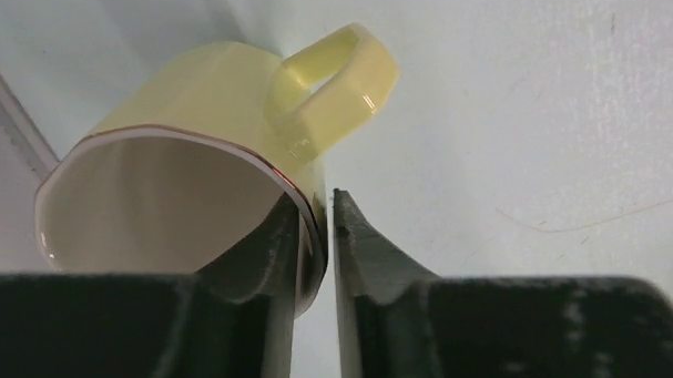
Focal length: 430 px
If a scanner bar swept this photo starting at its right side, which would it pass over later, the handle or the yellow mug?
The yellow mug.
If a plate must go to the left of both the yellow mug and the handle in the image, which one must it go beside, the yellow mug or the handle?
The yellow mug.
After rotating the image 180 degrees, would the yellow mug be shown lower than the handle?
No.
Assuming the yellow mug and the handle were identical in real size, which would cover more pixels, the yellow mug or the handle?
The handle.
